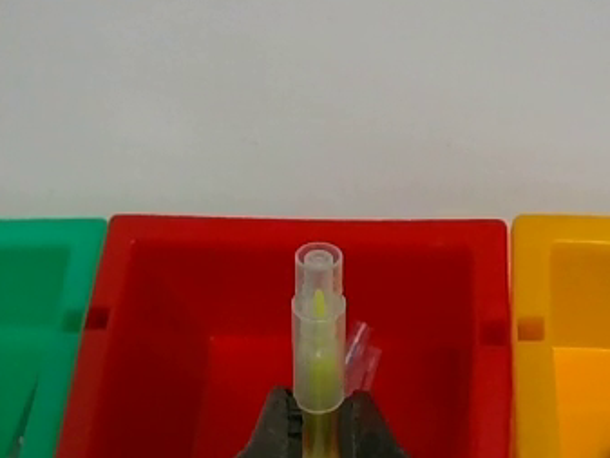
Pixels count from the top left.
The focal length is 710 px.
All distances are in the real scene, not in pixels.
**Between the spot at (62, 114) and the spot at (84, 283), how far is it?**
Around 16.5 cm.

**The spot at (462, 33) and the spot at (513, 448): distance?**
Around 21.7 cm.

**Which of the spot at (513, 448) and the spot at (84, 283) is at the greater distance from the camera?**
The spot at (84, 283).

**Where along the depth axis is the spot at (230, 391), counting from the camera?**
Around 25.6 cm.

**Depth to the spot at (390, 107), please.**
Around 31.2 cm.

